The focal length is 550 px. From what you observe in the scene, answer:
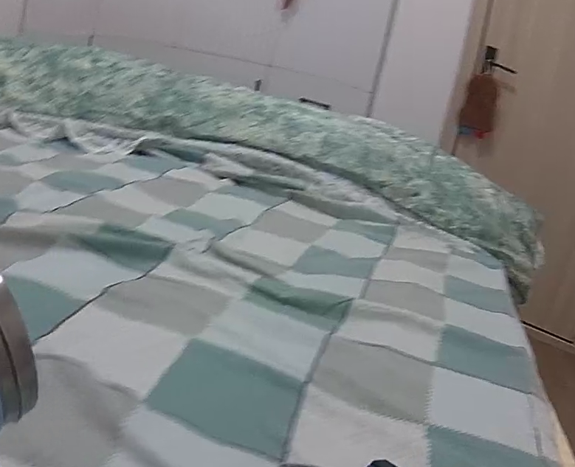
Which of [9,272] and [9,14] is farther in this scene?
[9,14]

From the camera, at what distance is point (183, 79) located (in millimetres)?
1268

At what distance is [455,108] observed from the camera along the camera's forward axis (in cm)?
214.2

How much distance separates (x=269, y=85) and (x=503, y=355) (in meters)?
1.92

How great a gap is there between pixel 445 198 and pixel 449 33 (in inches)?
51.35

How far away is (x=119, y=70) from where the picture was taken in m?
1.32

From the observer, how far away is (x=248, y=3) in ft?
7.28

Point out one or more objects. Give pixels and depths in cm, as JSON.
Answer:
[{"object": "green duvet", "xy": [184, 105], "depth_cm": 116.4}, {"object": "checked green blanket", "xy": [257, 333], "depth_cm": 48.0}]

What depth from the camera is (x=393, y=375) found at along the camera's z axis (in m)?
0.46

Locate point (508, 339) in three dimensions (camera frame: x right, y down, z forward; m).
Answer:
(0.258, 0.111, 0.593)

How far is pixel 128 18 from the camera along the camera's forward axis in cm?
233.8

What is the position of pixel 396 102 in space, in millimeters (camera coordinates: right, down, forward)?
(455, -540, 2188)

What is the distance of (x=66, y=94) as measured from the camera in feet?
4.08

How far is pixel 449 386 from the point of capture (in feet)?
1.49

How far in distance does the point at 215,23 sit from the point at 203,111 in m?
1.30

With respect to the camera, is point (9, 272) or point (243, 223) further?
point (243, 223)

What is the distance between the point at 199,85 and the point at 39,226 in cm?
74.9

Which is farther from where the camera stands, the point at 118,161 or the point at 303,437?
the point at 118,161
